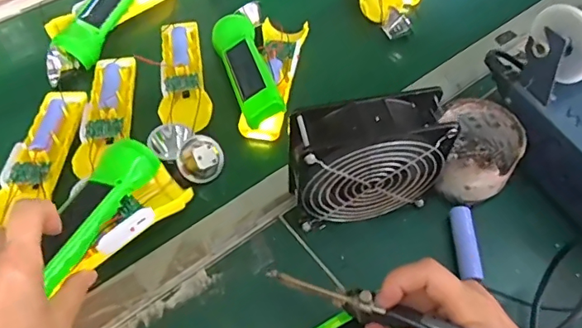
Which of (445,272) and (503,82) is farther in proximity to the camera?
(503,82)

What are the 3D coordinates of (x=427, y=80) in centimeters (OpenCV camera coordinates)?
(15.7, -9.6, 56.1)

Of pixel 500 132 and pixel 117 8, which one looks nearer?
pixel 500 132

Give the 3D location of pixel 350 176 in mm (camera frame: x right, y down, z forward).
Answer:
(44, 10, 367)

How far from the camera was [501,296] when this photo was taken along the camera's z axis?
40.3cm

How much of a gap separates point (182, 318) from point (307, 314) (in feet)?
0.331

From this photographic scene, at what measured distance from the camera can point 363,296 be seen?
31.3cm

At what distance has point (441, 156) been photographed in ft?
1.223

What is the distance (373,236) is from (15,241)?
277mm

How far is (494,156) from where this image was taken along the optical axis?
46.4 cm

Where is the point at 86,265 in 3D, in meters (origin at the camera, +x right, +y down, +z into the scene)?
(-0.158, 0.078, 0.376)

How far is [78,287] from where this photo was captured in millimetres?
357

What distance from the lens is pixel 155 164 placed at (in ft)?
1.389

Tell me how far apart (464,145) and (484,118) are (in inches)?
1.24

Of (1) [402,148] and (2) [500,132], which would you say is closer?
(1) [402,148]

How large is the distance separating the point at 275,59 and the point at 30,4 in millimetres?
357

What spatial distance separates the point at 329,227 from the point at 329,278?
0.048m

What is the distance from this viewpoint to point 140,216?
0.394 m

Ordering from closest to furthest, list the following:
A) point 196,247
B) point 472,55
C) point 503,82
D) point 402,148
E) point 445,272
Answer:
point 445,272
point 402,148
point 196,247
point 503,82
point 472,55

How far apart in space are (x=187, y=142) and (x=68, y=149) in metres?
0.118

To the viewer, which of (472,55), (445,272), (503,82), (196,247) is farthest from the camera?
(472,55)

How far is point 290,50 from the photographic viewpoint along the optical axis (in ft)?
1.748

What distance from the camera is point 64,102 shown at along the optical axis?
49.9 centimetres
